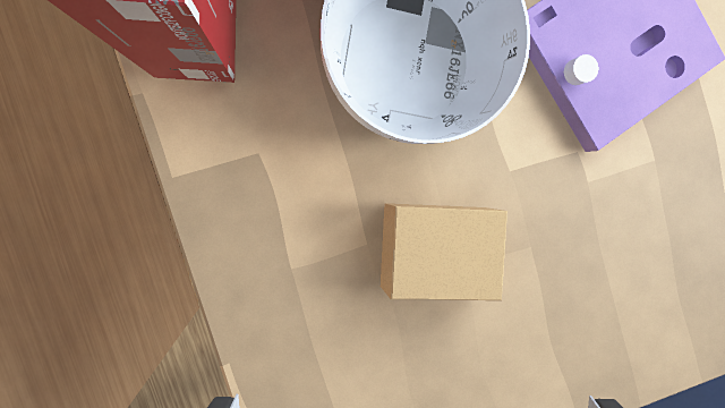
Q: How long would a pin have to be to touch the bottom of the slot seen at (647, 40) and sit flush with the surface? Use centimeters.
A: 1
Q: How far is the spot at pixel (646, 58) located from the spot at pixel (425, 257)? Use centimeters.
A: 19
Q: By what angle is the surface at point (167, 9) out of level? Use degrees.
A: 89
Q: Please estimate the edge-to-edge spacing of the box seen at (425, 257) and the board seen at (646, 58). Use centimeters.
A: 8
